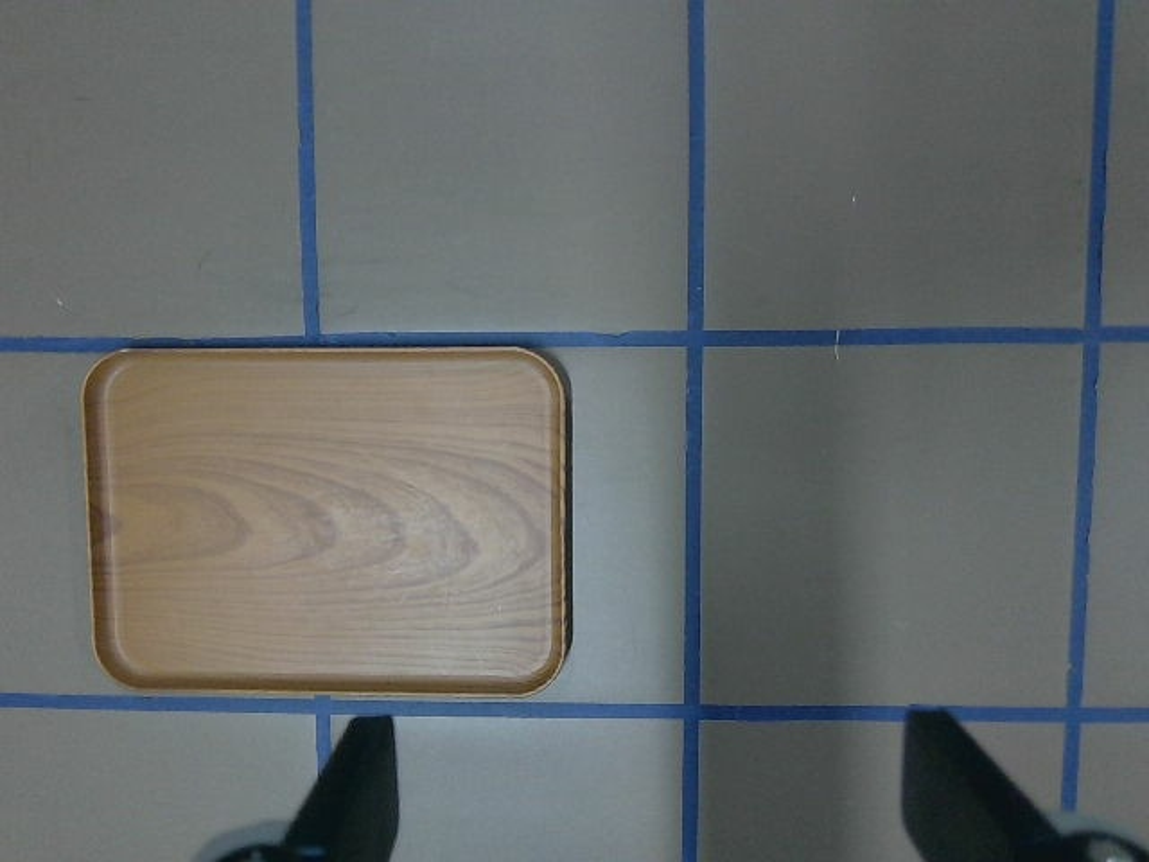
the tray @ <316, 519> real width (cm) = 31.2
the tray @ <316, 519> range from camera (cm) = 53.6
